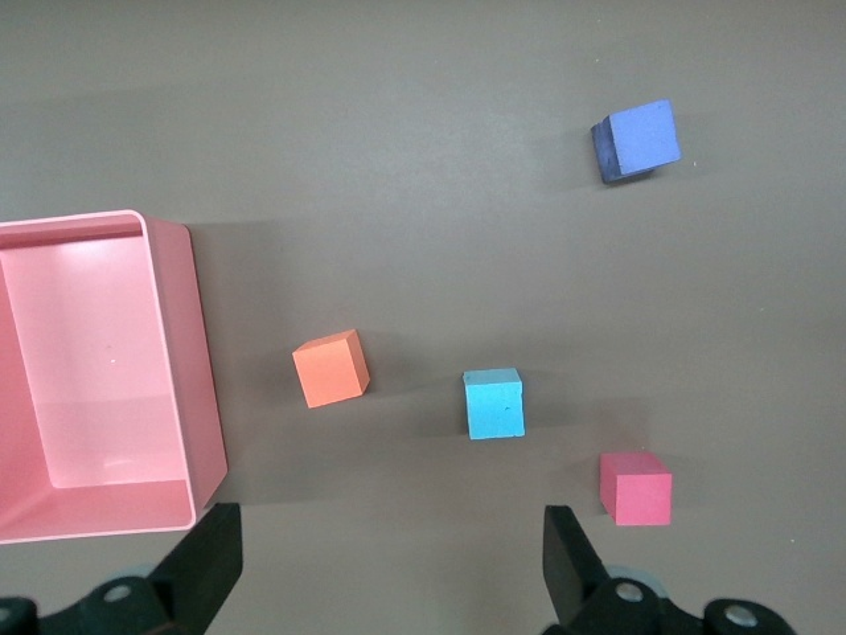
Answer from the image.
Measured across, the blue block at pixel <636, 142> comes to 3.0 inches.
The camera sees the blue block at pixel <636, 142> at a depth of 19.2 inches.
